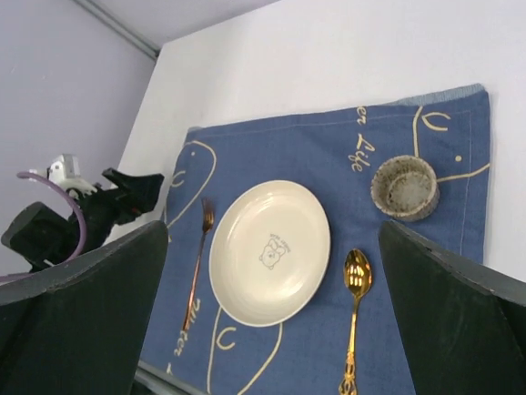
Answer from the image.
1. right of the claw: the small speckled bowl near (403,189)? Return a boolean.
true
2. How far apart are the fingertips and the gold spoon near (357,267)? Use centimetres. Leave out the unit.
28.8
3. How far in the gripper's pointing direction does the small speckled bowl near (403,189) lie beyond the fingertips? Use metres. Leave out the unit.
0.183
